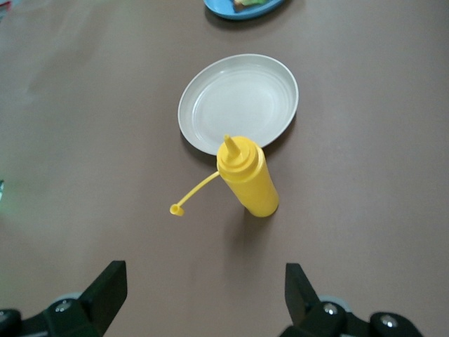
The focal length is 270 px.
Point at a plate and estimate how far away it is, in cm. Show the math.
Position in the image: (245, 95)
Edges: (178, 112), (298, 93)
Span in the image = √((298 − 178)² + (112 − 93)²) = 121 px
True span ≈ 19.7 cm
Distance = focal length × true span ÷ span in the image = 270 × 19.7 ÷ 121 = 44.0 cm
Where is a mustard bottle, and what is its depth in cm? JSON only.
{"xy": [242, 166], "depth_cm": 24.7}
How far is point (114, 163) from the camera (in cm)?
48.1
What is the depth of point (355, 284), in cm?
30.8
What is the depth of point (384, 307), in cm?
29.3
